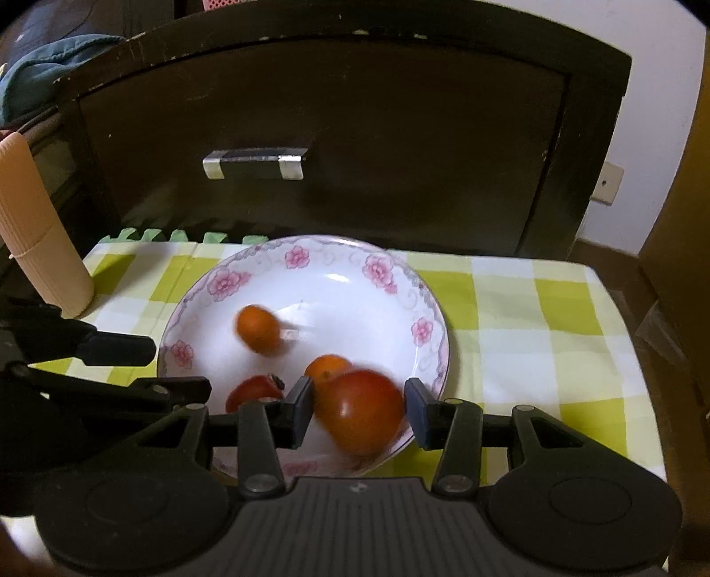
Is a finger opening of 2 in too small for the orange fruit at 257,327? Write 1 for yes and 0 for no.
0
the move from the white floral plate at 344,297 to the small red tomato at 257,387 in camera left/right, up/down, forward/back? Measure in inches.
left: 1.6, down: 1.9, back: 3.2
